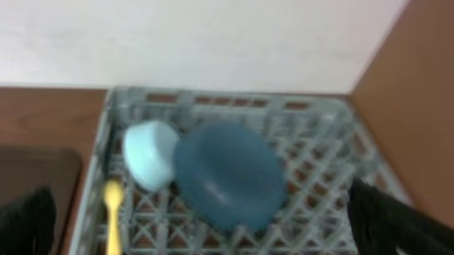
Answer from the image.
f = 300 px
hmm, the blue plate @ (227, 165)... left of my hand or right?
Right.

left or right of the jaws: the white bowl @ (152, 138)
Left.

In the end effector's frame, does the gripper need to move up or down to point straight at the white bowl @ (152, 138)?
Down.

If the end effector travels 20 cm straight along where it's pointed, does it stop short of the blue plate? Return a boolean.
True

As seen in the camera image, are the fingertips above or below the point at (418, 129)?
Below.

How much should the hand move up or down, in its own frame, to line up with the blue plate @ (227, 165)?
Down: 20.9 cm.

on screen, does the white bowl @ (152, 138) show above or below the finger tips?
Above.

